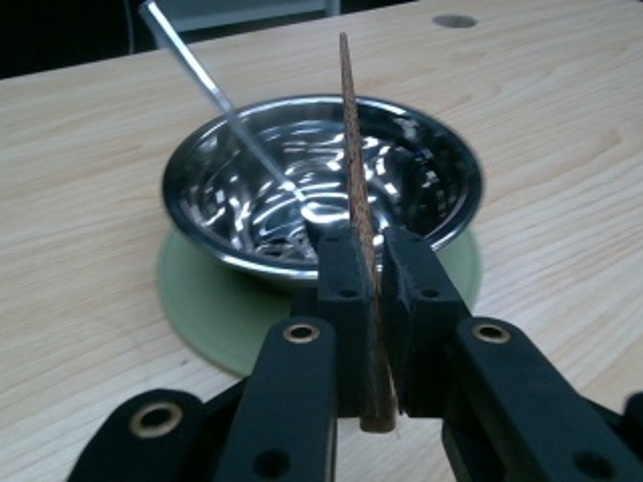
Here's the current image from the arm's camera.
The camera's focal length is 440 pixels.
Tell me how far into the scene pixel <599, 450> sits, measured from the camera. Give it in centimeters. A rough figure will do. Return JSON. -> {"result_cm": 5}
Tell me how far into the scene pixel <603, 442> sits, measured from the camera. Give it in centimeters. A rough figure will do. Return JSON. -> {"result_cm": 5}
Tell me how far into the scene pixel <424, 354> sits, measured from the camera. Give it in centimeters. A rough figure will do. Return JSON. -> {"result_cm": 8}
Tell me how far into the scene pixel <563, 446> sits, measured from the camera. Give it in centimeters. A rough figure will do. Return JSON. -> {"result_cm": 5}
